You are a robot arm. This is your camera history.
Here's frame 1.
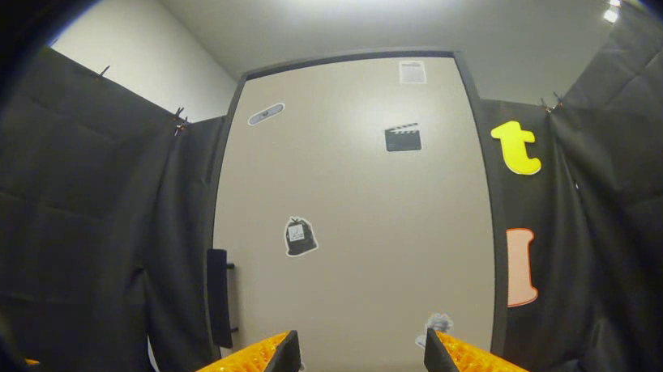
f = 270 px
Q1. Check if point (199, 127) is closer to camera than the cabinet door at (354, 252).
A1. nope

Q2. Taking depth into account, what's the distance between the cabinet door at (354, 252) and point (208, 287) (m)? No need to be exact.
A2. Estimated: 0.20 meters.

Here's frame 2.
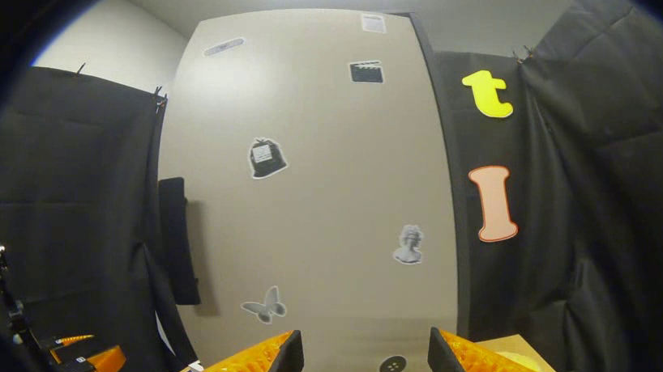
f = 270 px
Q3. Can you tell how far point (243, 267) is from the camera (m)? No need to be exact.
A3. Around 0.25 meters.

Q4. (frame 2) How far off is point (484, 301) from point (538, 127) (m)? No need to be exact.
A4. Best guess: 0.86 meters.

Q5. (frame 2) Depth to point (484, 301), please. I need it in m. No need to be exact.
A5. I'd say 0.71 meters.

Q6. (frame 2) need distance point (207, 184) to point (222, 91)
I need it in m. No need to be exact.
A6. 0.13 meters or so.

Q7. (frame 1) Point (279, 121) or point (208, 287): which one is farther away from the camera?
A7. Point (279, 121) is deeper.

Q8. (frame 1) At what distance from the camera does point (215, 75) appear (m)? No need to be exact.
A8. Roughly 2.22 meters.

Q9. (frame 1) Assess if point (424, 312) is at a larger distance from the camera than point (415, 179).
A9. nope

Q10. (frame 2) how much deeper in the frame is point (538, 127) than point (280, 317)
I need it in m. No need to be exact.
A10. Looks like 0.58 meters.

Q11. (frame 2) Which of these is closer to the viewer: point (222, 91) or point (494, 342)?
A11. Going with point (222, 91).

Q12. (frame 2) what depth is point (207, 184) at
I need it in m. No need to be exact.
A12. 0.25 meters from the camera.

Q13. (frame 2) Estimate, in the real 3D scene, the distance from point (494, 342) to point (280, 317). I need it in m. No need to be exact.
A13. 0.81 meters or so.

